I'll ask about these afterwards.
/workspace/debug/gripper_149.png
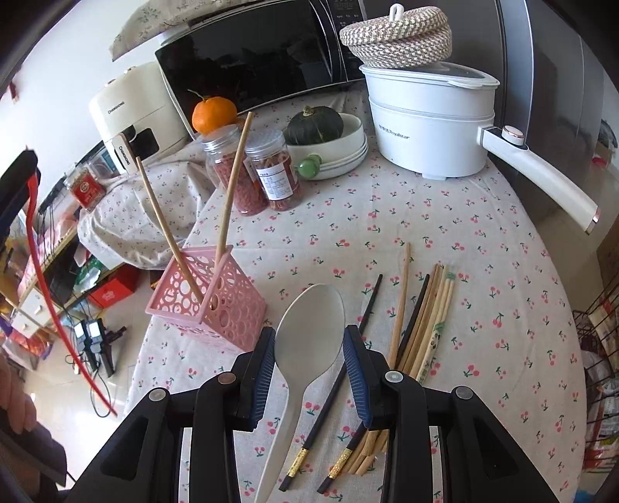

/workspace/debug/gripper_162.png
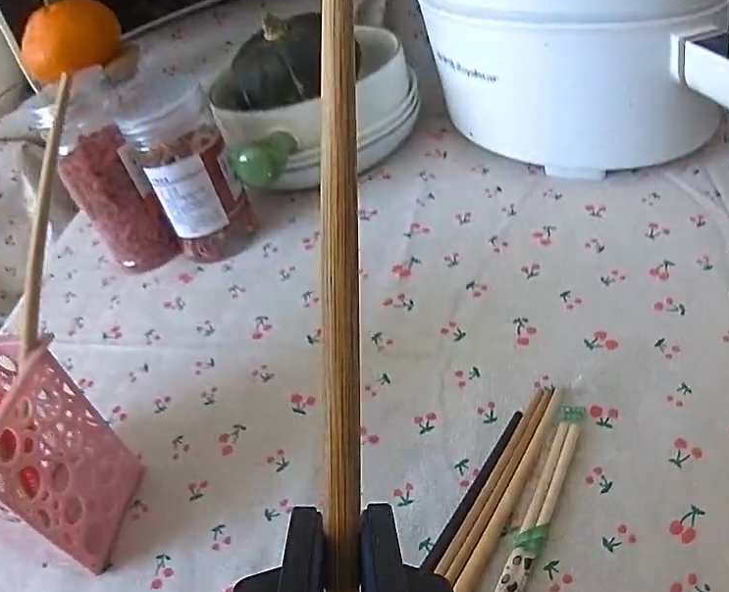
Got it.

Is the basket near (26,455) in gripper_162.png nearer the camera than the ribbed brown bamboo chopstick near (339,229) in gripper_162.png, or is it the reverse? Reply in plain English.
In the depth comparison of the basket near (26,455) in gripper_162.png and the ribbed brown bamboo chopstick near (339,229) in gripper_162.png, the closer one is the ribbed brown bamboo chopstick.
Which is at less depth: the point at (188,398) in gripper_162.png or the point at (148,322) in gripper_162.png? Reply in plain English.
Comparing the point at (188,398) in gripper_162.png and the point at (148,322) in gripper_162.png, the smaller distance from the camera belongs to the point at (188,398) in gripper_162.png.
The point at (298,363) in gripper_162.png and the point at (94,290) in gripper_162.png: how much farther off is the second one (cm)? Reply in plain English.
Subtracting the depth of the point at (298,363) in gripper_162.png from that of the point at (94,290) in gripper_162.png gives 10 centimetres.
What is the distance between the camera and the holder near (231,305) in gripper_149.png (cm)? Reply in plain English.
The holder near (231,305) in gripper_149.png has a depth from the camera of 21 centimetres.
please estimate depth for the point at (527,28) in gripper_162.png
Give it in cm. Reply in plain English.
The photo places the point at (527,28) in gripper_162.png at a depth of 32 centimetres.
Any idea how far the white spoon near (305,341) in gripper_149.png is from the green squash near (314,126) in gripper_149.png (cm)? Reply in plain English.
The white spoon near (305,341) in gripper_149.png and the green squash near (314,126) in gripper_149.png are 34 centimetres apart.
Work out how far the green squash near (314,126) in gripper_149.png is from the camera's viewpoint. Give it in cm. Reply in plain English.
The green squash near (314,126) in gripper_149.png appears at a camera distance of 33 centimetres.
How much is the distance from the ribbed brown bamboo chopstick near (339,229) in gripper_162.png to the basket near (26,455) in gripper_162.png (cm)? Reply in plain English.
The direct distance between the ribbed brown bamboo chopstick near (339,229) in gripper_162.png and the basket near (26,455) in gripper_162.png works out to 19 centimetres.
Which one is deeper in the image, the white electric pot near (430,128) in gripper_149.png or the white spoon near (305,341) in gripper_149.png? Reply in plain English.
Ranking the white spoon near (305,341) in gripper_149.png and the white electric pot near (430,128) in gripper_149.png by depth, the farther comes out as the white electric pot.
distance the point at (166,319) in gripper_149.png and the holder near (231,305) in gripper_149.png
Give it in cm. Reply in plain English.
distance from the point at (166,319) in gripper_149.png to the holder near (231,305) in gripper_149.png is roughly 6 centimetres
